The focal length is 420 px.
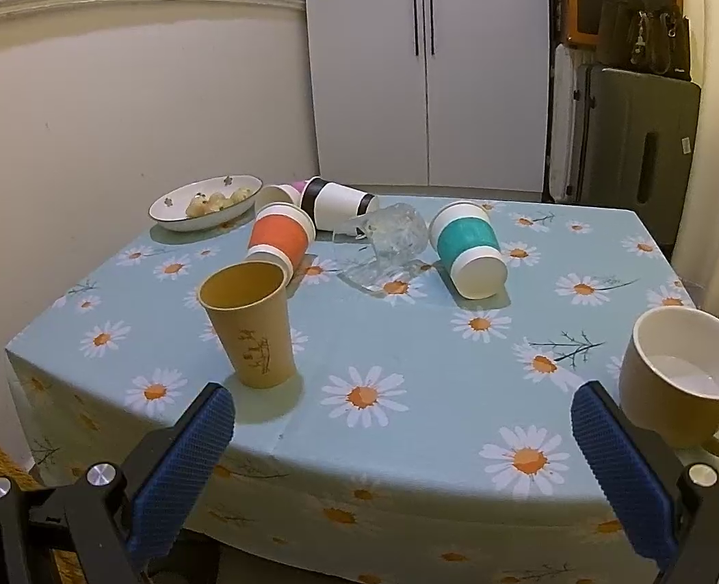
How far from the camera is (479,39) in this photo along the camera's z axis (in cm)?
139.2

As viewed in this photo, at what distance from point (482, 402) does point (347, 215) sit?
1.042ft

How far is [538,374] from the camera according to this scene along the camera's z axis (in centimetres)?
31.4

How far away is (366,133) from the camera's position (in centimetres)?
175.3

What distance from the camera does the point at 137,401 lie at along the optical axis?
1.076ft

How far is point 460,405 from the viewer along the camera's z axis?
0.985 feet

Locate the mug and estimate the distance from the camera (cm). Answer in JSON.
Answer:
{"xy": [687, 376], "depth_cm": 25.0}

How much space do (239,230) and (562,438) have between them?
52.2 centimetres

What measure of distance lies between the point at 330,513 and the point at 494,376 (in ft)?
0.56

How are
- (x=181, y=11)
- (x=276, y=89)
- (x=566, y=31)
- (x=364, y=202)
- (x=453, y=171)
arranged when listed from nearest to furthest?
(x=364, y=202) < (x=181, y=11) < (x=566, y=31) < (x=276, y=89) < (x=453, y=171)

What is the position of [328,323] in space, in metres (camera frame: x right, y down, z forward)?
(-0.031, 0.030, 0.406)

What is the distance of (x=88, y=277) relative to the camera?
1.766ft

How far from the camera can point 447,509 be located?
24.7 centimetres

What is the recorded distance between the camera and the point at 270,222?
468 millimetres

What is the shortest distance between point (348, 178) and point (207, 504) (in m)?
1.70

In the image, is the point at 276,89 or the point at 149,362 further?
the point at 276,89

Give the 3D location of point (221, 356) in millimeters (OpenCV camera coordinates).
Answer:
(-130, 61, 375)

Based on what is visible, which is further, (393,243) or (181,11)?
(181,11)
